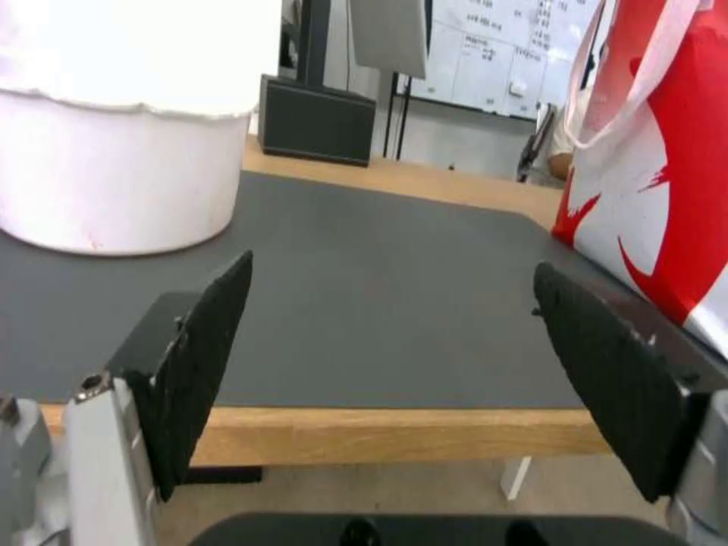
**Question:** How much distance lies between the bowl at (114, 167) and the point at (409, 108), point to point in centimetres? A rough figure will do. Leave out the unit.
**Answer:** 301

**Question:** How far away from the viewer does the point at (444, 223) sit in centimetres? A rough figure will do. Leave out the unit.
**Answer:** 50

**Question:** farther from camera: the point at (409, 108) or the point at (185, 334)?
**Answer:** point at (409, 108)

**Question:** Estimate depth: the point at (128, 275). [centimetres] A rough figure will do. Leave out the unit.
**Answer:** 26

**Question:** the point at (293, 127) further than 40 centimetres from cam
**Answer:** Yep.

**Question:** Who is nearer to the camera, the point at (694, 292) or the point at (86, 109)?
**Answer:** point at (86, 109)

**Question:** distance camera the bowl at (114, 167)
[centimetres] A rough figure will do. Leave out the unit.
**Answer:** 24

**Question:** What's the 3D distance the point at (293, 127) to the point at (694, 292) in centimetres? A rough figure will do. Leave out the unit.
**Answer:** 58

